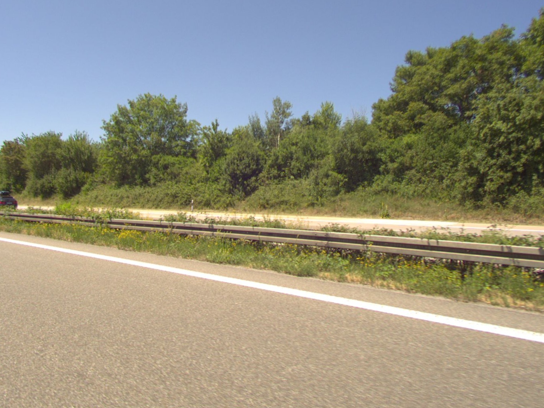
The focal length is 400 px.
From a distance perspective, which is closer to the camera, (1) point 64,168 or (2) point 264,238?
(2) point 264,238

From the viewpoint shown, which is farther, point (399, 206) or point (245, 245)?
point (399, 206)

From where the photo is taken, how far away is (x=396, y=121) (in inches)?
1400

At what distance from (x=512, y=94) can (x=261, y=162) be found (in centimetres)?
2047

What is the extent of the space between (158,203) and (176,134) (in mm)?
12035

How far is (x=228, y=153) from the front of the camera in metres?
41.8

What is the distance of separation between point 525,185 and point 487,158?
2.59 m

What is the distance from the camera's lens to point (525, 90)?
28.0 meters

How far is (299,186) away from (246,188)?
18.4ft

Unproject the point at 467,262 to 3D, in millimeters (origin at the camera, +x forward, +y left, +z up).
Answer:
(7184, -3255, -939)

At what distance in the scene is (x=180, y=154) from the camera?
5433 centimetres

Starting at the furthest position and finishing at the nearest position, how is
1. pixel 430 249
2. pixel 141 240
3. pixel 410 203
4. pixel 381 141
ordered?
pixel 381 141 > pixel 410 203 > pixel 141 240 > pixel 430 249

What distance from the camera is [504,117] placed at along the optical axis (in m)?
27.2

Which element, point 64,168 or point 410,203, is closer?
point 410,203

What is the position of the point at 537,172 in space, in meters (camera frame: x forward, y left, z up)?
(26.27, -16.03, 1.89)

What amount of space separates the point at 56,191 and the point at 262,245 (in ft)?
196

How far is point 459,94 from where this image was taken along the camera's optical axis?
109 feet

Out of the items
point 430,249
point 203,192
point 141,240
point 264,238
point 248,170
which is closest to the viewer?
point 430,249

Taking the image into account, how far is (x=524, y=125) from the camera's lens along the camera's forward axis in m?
27.5

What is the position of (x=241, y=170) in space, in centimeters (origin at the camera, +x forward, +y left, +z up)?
(3828, 298, 310)

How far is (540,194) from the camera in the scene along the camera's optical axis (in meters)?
25.6

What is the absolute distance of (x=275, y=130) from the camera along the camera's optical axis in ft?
149

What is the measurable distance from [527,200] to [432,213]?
16.8ft
